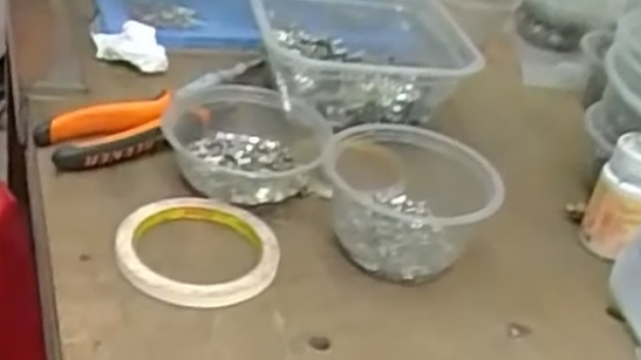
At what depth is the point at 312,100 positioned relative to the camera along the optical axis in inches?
28.21

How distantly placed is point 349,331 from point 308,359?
0.123 feet

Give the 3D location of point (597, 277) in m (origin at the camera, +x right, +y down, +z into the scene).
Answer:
(0.190, 0.067, 0.609)

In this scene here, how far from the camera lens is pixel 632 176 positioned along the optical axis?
599 millimetres

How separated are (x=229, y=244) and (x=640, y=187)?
0.909 feet

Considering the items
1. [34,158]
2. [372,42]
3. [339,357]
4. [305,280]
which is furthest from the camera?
[372,42]

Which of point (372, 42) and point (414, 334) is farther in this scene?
point (372, 42)

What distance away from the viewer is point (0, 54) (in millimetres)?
1592

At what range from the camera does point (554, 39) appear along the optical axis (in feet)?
3.081

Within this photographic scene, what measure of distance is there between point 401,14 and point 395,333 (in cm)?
35.4

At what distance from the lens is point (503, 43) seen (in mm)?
941

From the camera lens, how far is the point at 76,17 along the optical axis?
800mm

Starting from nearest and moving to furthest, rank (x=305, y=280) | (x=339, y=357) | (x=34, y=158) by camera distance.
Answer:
1. (x=339, y=357)
2. (x=305, y=280)
3. (x=34, y=158)

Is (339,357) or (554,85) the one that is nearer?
(339,357)

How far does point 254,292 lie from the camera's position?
21.12 inches

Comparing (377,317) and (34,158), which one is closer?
(377,317)

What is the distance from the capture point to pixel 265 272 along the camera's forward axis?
54.5 cm

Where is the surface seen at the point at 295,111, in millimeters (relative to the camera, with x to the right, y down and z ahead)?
(-18, -51, 673)

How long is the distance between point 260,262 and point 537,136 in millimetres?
445

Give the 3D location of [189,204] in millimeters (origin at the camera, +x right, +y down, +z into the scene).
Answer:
(-85, 16, 585)

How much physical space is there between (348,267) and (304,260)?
1.16 inches

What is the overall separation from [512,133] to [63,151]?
466mm

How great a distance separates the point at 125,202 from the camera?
58.6 cm
